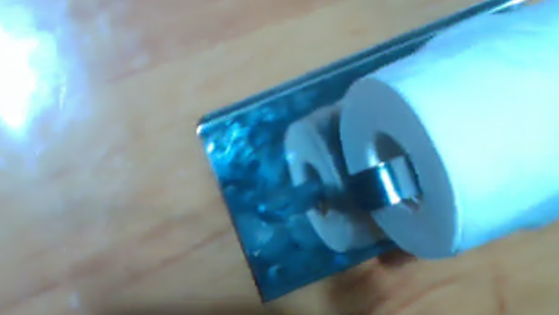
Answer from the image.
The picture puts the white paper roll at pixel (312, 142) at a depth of 41.8 cm.
